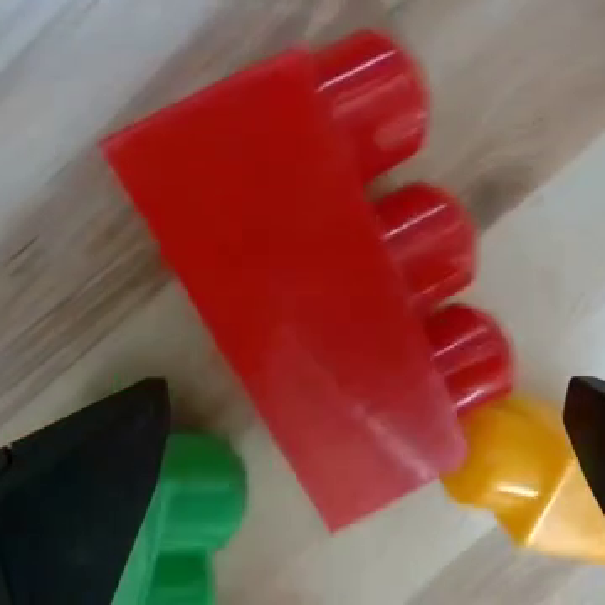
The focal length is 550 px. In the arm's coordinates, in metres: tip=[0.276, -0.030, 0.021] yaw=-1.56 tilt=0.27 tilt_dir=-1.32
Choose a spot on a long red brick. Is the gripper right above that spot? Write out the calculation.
Long red brick: at (323, 320)
Spot straight below the gripper: (372, 397)
Gap right in the image ≈ -0.011 m
Gap up in the image ≈ 0.017 m
Image right, in the arm's axes = (cos(yaw), sin(yaw)) = (cos(-1.56), sin(-1.56)) = (0.011, -1.000)
Image up, in the arm's axes = (-sin(yaw), cos(yaw)) = (1.000, 0.011)
Move = gap right * image right + gap up * image up = -0.011 * (0.011, -1.000) + 0.017 * (1.000, 0.011) = (0.017, 0.011) m
New position = tip + move = (0.276, -0.030) + (0.017, 0.011) = (0.293, -0.019) m
Length of the move = sqrt(0.017^2 + 0.011^2) = 0.02025 m
Lined up (within 0.02 m)? 0.02025 >= 0.02, so no
